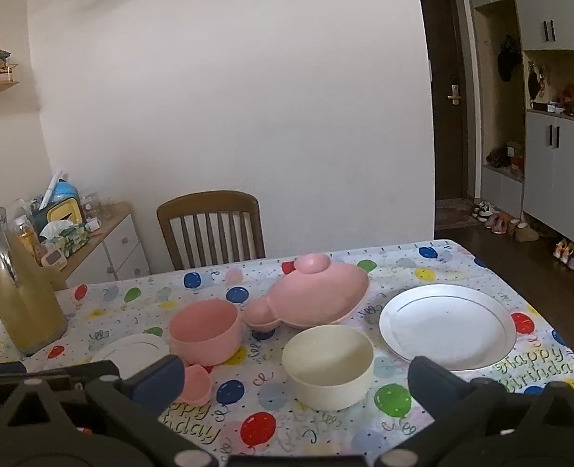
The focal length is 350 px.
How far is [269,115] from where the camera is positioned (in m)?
1.298

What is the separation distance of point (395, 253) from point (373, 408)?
16.46 inches

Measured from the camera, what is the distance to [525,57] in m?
1.908

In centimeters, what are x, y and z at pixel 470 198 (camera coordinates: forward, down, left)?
(304.7, -38.0, -176.0)

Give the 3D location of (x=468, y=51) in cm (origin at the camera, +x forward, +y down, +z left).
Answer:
(252.4, -168.9, -157.9)

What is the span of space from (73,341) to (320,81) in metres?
1.178

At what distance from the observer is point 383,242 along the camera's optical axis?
59.63 inches

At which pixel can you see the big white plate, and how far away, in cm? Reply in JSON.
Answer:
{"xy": [447, 325], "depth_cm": 48.4}

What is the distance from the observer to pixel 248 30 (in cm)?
117.1

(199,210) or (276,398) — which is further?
(199,210)

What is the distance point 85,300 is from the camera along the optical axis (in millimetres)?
710

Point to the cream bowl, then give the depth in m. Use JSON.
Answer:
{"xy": [328, 365], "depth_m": 0.443}

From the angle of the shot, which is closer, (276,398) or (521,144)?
(276,398)

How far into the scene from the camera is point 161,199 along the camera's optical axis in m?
1.388

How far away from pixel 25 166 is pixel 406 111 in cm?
155.3

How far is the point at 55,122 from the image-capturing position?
122.1 centimetres

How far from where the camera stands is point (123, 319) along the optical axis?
0.628m

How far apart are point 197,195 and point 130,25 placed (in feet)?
2.548

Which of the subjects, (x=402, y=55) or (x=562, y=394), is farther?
(x=402, y=55)
